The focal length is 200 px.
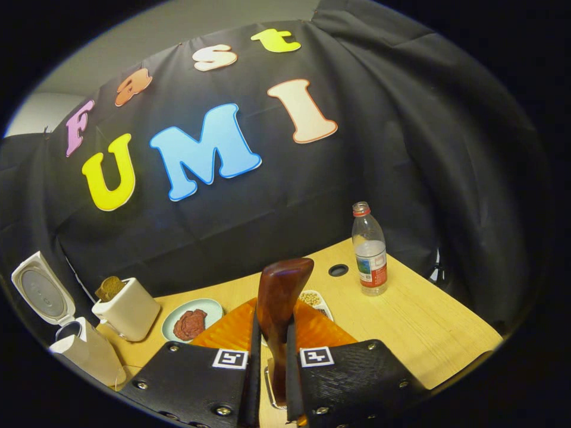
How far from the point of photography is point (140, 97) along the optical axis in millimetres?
470

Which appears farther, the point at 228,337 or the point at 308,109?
the point at 308,109

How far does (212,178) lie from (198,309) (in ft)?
1.490

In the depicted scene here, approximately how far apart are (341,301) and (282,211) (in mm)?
373

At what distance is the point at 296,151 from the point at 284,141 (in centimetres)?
5.5

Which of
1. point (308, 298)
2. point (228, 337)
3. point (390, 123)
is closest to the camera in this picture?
point (228, 337)

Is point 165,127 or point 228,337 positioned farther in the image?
point 165,127

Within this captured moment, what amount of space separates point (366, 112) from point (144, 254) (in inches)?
40.18

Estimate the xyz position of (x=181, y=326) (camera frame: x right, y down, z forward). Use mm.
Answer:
(-259, 326, 354)

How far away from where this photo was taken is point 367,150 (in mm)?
592

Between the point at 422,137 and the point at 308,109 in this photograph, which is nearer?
the point at 422,137

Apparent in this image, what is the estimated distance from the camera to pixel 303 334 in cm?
8.6

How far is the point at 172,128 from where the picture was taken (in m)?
0.524

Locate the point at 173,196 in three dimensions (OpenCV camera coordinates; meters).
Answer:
(-0.375, -0.069, 0.566)

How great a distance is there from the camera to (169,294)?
62.7cm

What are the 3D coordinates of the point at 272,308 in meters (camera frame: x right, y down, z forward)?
(-0.006, 0.056, 0.089)

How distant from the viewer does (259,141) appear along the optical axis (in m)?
0.578

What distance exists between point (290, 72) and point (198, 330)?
996mm

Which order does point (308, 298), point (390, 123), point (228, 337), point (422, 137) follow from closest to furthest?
point (228, 337) < point (308, 298) < point (422, 137) < point (390, 123)

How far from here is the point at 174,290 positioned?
62.7 cm

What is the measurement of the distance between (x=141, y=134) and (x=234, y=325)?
0.772 metres

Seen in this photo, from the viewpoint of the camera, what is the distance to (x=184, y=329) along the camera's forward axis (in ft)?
1.125

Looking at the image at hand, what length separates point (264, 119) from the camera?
22.41 inches
